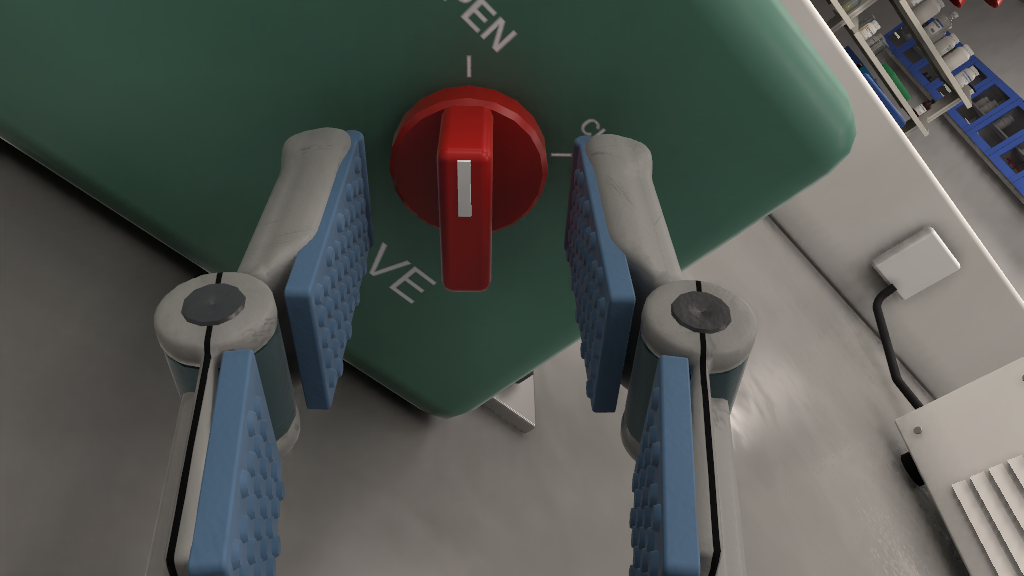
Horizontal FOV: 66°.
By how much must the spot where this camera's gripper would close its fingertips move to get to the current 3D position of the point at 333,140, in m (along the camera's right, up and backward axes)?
(-0.022, 0.016, 0.003)

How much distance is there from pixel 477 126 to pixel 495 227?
0.029 m

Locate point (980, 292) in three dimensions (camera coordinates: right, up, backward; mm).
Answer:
(535, -5, -904)

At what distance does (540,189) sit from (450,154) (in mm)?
30

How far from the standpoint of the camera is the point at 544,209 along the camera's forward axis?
0.540 ft

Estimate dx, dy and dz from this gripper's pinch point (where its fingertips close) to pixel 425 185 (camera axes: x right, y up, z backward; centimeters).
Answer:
(-0.9, 1.1, -1.5)

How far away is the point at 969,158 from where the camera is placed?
8699mm

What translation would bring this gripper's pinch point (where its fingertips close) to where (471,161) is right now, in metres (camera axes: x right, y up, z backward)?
(0.001, 0.011, 0.009)

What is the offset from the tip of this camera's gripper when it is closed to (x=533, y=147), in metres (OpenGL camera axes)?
(0.012, 0.017, -0.010)

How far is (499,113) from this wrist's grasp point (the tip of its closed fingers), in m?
0.024

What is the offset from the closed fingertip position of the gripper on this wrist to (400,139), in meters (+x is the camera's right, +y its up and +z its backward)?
(-0.013, 0.018, -0.009)

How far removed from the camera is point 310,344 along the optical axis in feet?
0.365

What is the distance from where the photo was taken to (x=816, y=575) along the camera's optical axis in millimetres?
369

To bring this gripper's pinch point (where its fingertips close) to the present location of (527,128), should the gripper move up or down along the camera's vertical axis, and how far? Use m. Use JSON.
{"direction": "up", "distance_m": 0.020}

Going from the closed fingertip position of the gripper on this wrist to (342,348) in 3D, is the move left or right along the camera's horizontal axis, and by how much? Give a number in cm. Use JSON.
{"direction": "left", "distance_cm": 2.0}

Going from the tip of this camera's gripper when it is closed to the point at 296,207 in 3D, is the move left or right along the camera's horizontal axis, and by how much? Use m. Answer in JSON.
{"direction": "left", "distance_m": 0.025}

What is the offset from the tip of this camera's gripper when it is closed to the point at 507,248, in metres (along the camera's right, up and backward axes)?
(0.007, 0.000, -0.035)

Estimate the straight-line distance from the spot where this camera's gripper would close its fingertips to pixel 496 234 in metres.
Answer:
0.033

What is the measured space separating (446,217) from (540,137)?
0.087ft

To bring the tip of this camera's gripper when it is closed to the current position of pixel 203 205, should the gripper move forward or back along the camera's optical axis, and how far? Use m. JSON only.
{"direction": "forward", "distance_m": 0.027}
